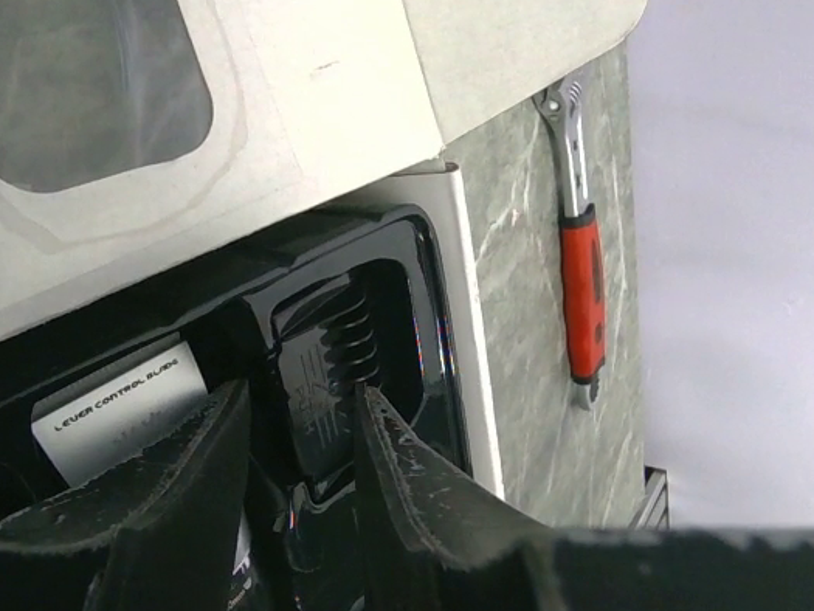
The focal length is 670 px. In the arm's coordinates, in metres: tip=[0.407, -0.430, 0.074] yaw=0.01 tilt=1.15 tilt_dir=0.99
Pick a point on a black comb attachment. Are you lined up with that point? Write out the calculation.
Black comb attachment: pixel (329, 377)
Going straight down, the gripper lands at: (287, 395)
Error right in the picture: about 0.015 m
Error up in the picture: about 0.003 m
Picture right, in the arm's axes = (cos(yaw), sin(yaw)) = (cos(0.01), sin(0.01)) = (1.000, 0.010)
Picture up, in the arm's axes = (-sin(yaw), cos(yaw)) = (-0.010, 1.000)
Move = error right * picture right + error up * picture up = 0.015 * (1.000, 0.010) + 0.003 * (-0.010, 1.000) = (0.015, 0.003) m
Target = tip + move = (0.407, -0.430) + (0.015, 0.003) = (0.422, -0.427) m
Distance to move = sqrt(0.015^2 + 0.003^2) = 0.015 m
Lined up (within 0.02 m)? 0.015 < 0.02, so yes
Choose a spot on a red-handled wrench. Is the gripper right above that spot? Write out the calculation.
Red-handled wrench: pixel (577, 275)
Going straight down, the gripper lands at: (287, 395)
Error right in the picture: about 0.287 m
Error up in the picture: about 0.037 m
Picture right, in the arm's axes = (cos(yaw), sin(yaw)) = (cos(0.01), sin(0.01)) = (1.000, 0.010)
Picture up, in the arm's axes = (-sin(yaw), cos(yaw)) = (-0.010, 1.000)
Move = error right * picture right + error up * picture up = 0.287 * (1.000, 0.010) + 0.037 * (-0.010, 1.000) = (0.287, 0.040) m
Target = tip + move = (0.407, -0.430) + (0.287, 0.040) = (0.694, -0.390) m
Distance to move = sqrt(0.287^2 + 0.040^2) = 0.290 m
Lined up (within 0.02 m)? 0.290 >= 0.02, so no
